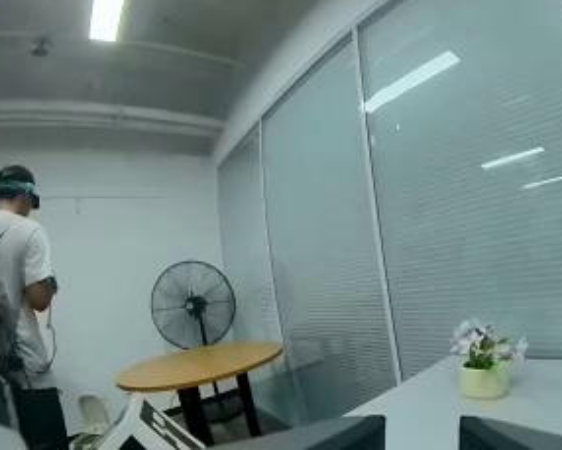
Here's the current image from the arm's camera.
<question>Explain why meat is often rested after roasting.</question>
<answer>Resting lets the juices settle back through the meat, so less runs out when it is cut.</answer>
<question>Does the fan @ column 193, row 307 sit beyond the 6 m mark from the camera? Answer yes or no.</question>
<answer>No</answer>
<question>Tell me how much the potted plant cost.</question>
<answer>Can't tell from the photo.</answer>
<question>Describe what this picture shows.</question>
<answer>A room with frosted glass panels along one side holds a round wooden table, a black standing fan, a small potted plant with pale flowers on a white surface, and a person in a white shirt and headgear at the left.</answer>
